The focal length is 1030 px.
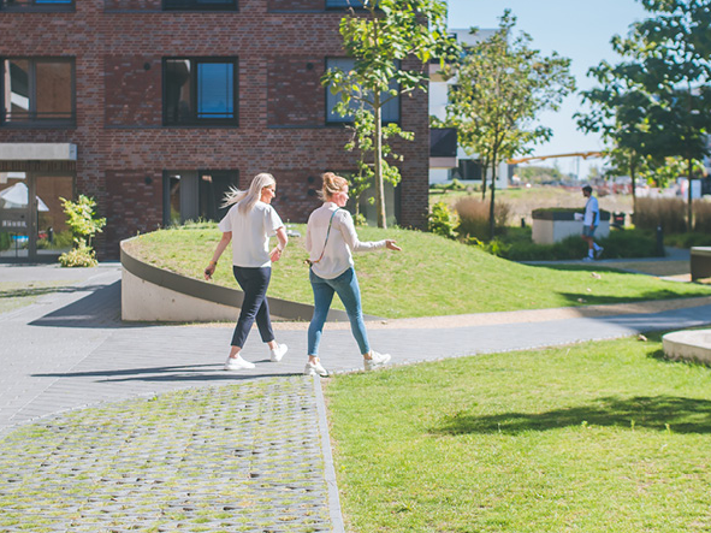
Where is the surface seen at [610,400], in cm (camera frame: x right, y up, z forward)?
(212, -111, 869)

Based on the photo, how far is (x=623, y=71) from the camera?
31.8 metres

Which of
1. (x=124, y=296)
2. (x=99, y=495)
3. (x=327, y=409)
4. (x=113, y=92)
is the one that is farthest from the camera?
(x=113, y=92)

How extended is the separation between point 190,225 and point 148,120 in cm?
1099

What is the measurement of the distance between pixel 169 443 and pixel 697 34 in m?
29.0

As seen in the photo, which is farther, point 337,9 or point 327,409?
point 337,9

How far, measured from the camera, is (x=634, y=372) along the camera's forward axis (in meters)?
10.2

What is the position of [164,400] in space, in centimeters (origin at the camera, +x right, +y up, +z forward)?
(-163, -114, 869)

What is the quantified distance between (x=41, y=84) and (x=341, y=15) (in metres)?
9.23

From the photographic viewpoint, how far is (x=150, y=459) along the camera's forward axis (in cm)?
669

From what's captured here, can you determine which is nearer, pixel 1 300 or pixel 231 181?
pixel 1 300

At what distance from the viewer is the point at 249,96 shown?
30.6 meters

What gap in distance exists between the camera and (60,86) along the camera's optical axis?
3070 cm

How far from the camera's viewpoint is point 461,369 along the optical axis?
10279 millimetres

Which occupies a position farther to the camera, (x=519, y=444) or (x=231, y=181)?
(x=231, y=181)

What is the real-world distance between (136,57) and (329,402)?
937 inches

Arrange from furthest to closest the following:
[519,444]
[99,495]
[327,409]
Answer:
1. [327,409]
2. [519,444]
3. [99,495]

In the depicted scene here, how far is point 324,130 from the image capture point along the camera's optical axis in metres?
30.6

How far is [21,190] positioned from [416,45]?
14.5 metres

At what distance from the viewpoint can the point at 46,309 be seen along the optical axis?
16.5m

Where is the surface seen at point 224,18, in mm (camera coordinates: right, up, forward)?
(-3905, 7381, 30520)

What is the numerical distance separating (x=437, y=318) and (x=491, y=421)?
735 cm

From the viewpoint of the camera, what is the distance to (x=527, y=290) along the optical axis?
17867mm
